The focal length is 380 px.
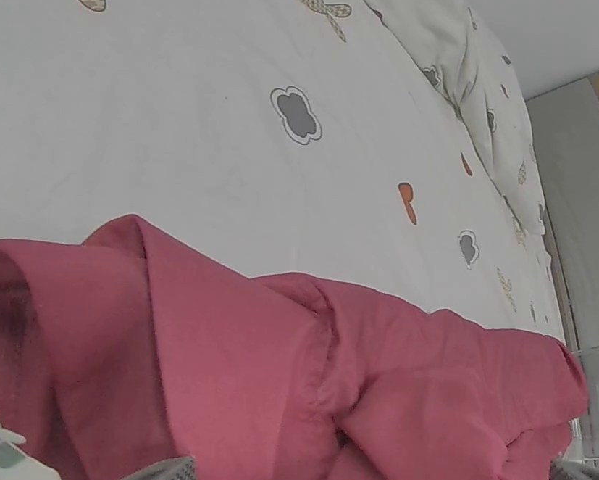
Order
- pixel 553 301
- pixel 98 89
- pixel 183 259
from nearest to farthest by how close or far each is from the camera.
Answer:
pixel 183 259 → pixel 98 89 → pixel 553 301

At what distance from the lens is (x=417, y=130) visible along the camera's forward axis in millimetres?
429

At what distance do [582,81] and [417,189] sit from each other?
1.304 metres

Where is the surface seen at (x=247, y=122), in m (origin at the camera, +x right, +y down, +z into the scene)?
(-0.031, -0.069, 0.220)

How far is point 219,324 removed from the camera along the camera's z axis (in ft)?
0.412

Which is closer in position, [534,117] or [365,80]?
[365,80]

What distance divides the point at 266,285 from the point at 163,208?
0.057 meters

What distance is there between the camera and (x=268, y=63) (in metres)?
0.253

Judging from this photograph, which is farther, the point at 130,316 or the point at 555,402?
the point at 555,402

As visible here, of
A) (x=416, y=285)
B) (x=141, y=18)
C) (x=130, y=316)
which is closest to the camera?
(x=130, y=316)

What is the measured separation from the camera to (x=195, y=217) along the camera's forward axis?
174mm

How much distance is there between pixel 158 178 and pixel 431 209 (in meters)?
0.293

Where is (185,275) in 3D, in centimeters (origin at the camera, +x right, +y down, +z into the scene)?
(-3.9, 1.1, 12.5)

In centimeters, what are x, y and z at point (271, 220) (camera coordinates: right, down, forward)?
(-1.5, -1.1, 20.8)

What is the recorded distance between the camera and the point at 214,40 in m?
0.221

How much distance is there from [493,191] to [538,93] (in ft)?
3.109

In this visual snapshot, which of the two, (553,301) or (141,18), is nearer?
(141,18)

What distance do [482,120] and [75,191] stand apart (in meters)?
0.627

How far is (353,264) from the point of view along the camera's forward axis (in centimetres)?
24.9

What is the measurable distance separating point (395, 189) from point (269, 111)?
148 millimetres

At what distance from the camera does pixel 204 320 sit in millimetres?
122

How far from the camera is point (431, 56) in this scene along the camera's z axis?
1.731 ft

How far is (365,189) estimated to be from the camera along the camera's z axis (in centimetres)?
29.2
